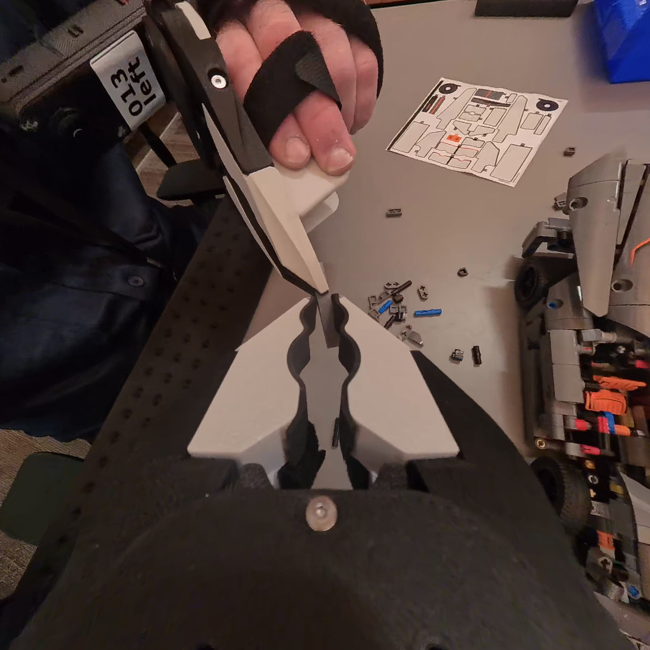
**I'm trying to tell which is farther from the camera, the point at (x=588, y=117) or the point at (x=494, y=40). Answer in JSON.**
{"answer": "point at (x=494, y=40)"}

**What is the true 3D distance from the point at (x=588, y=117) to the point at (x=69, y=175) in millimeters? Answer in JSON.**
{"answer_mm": 550}

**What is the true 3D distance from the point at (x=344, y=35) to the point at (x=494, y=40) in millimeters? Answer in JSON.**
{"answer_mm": 435}

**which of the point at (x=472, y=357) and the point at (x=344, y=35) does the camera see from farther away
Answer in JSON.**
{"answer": "point at (x=472, y=357)"}

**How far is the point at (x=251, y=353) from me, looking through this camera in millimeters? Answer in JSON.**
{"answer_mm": 93}

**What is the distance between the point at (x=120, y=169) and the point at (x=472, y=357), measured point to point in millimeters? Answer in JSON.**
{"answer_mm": 407}

